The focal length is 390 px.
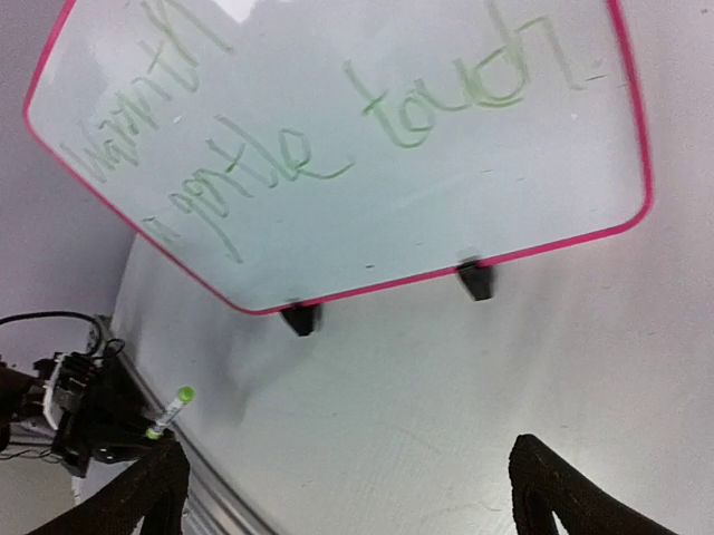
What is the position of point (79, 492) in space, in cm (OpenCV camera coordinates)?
(-64.3, 53.4, 65.2)

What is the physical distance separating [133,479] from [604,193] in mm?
221

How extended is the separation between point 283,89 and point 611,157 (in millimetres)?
155

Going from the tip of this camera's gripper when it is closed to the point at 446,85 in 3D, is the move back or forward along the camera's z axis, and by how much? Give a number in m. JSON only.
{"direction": "forward", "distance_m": 0.047}

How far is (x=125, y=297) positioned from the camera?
63.7cm

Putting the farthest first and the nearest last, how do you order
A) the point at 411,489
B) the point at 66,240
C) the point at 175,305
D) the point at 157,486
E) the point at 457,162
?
1. the point at 66,240
2. the point at 175,305
3. the point at 411,489
4. the point at 457,162
5. the point at 157,486

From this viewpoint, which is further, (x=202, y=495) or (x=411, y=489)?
(x=202, y=495)

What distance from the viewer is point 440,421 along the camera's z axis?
24.8 cm

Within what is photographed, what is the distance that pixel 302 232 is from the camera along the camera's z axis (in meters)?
0.240

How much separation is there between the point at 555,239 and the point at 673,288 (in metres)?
0.085

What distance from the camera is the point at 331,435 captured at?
0.299 metres

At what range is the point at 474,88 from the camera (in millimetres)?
139

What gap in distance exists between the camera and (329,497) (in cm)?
28.5

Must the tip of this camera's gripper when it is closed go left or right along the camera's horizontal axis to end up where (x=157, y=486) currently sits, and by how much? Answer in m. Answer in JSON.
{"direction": "left", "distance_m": 0.050}

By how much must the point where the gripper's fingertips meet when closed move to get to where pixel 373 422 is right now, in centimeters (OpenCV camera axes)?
(1.6, 6.7, 18.5)

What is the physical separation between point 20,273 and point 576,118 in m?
0.811

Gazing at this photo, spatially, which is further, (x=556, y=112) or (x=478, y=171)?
(x=478, y=171)

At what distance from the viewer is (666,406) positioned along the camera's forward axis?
16.1 cm

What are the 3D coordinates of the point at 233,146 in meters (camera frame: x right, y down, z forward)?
(-0.061, -0.065, 0.190)

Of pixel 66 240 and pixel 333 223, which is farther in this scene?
pixel 66 240

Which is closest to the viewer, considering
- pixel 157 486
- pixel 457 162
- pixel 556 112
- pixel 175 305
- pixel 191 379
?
pixel 157 486

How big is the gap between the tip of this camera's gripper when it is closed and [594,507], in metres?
0.061

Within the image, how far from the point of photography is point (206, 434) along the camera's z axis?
0.401m

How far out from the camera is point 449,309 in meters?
0.264

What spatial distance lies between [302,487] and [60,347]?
63.0cm

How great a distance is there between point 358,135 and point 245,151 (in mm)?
62

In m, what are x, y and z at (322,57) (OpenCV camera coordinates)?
(-0.011, -0.086, 0.140)
